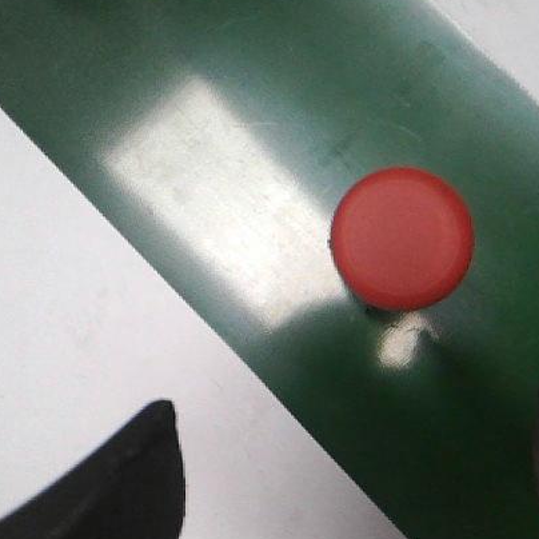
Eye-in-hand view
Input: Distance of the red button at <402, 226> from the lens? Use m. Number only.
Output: 0.147
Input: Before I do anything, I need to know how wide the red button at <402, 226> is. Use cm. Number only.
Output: 3.2
